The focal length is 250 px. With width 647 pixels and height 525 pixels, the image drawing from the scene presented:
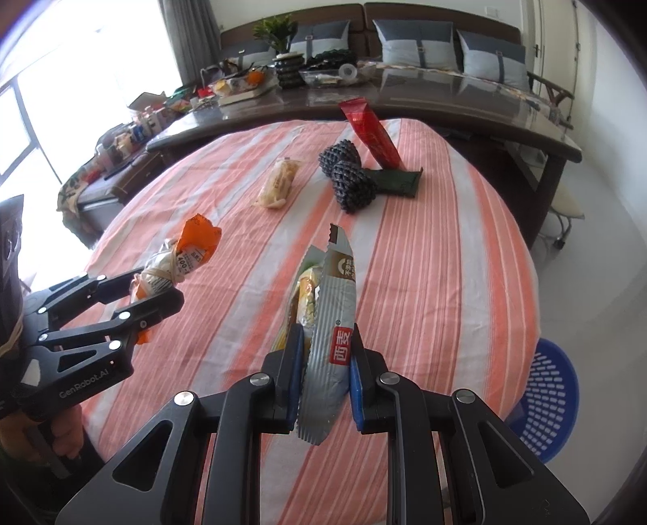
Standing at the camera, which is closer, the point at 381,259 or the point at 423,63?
the point at 381,259

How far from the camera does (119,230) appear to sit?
32.7 centimetres

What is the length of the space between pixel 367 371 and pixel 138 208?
49.1cm

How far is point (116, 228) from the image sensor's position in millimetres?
345

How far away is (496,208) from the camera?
0.780ft

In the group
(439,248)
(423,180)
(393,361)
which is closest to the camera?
(393,361)

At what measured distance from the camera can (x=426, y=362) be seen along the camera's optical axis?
0.510 feet

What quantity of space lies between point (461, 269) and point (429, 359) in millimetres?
88

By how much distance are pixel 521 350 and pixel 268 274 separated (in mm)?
231

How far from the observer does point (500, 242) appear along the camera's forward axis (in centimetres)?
20.6

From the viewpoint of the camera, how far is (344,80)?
1.876 ft

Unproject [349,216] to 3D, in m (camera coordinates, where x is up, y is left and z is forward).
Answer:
(0.049, -0.028, 0.265)

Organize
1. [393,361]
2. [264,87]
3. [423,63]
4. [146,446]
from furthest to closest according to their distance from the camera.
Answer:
1. [423,63]
2. [264,87]
3. [393,361]
4. [146,446]

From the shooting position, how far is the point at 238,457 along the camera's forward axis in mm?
43

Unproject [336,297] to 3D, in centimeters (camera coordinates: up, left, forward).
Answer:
(-1.5, -0.5, 10.2)

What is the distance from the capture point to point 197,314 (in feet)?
0.69

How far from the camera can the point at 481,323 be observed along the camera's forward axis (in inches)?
6.40

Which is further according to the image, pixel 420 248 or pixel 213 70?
pixel 213 70

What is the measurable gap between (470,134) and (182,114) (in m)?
1.50

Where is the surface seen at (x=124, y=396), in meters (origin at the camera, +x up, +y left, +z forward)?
(-0.129, 0.192, 0.157)

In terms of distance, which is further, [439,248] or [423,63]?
[423,63]

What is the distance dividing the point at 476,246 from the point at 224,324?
0.24 metres
